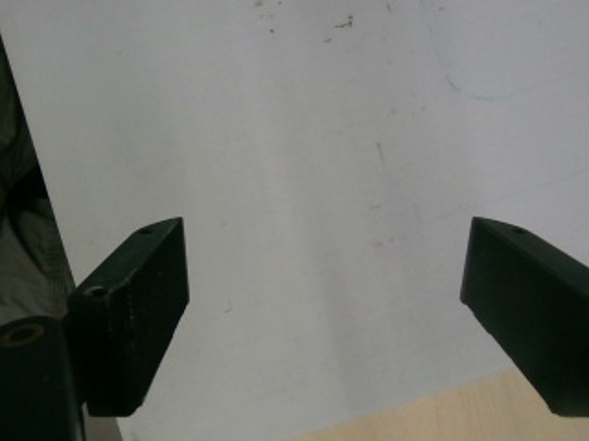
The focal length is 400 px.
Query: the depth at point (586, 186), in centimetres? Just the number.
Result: 29.6
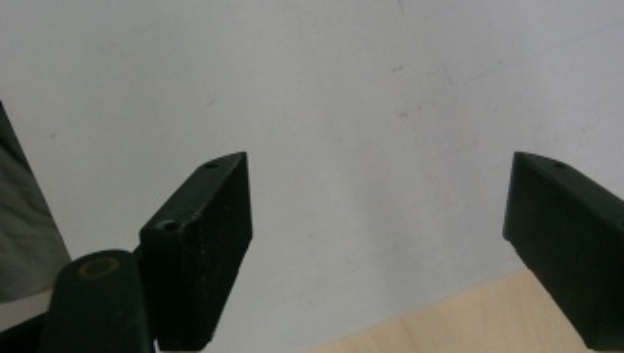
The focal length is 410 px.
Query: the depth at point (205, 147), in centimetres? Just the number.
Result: 24.7
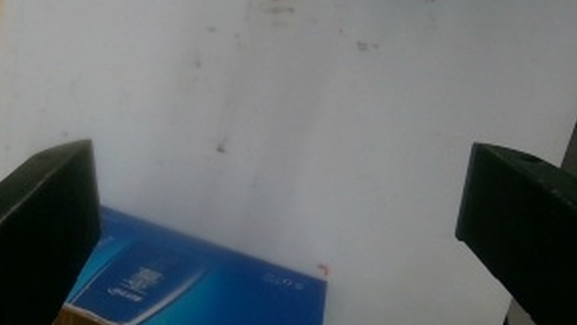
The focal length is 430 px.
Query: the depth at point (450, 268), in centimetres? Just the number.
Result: 36.7
